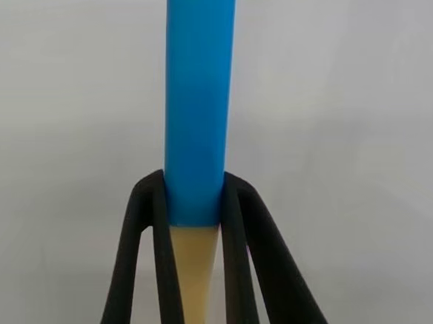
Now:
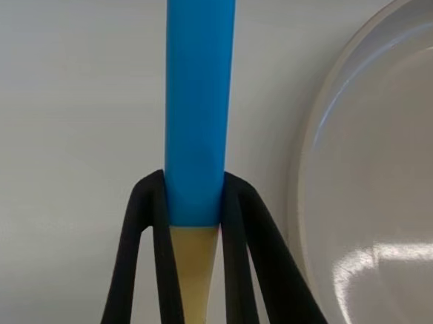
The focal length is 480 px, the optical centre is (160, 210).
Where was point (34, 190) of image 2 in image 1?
out of view
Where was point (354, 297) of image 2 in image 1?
out of view
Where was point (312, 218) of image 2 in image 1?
out of view
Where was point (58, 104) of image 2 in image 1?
out of view
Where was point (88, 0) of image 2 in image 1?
out of view
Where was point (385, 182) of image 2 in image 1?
out of view
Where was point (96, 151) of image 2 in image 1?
out of view
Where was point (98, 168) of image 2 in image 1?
out of view
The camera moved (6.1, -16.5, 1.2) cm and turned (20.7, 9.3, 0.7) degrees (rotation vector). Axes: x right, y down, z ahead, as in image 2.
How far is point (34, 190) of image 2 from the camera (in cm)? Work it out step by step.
Same point in image 1: out of view, so can't triangulate
Estimated depth ≈ 19.7 cm
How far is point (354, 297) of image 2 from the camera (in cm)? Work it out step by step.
Same point in image 1: out of view, so can't triangulate
Estimated depth ≈ 19.4 cm
